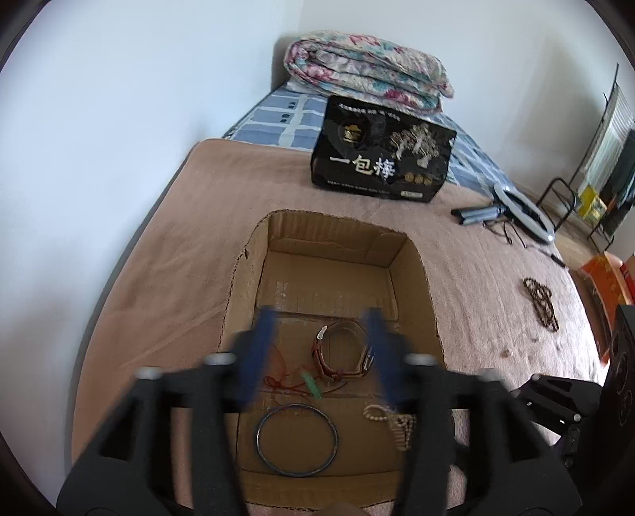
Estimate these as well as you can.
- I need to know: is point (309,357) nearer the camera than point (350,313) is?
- Yes.
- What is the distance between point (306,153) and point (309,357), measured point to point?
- 37.8 cm.
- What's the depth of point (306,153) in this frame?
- 45.5 cm.
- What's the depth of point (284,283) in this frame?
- 26.0 cm.
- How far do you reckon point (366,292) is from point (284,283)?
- 9.3 cm.
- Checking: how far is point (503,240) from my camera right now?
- 41.5 cm.
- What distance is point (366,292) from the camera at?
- 27.2 cm.
